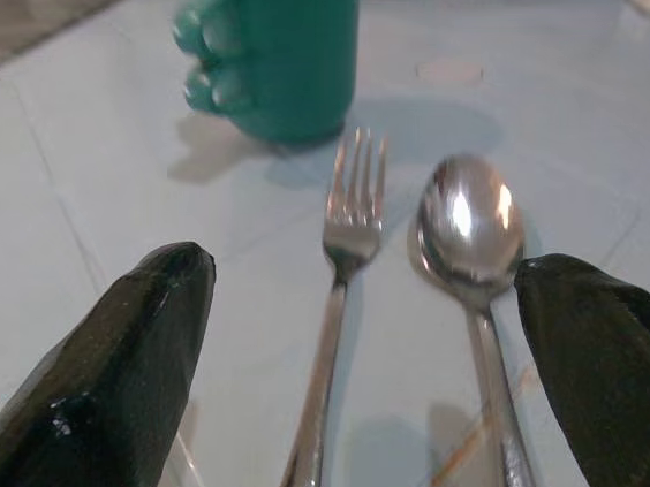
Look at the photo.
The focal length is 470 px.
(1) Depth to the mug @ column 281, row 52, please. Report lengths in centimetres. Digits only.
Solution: 21.0
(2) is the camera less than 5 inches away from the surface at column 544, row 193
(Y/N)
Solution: N
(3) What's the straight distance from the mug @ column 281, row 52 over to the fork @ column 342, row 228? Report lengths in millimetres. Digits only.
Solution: 86
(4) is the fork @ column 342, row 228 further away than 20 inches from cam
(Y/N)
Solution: N
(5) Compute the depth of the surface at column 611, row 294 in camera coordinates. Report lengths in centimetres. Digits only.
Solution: 7.6
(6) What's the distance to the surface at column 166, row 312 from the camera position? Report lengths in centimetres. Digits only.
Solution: 7.4
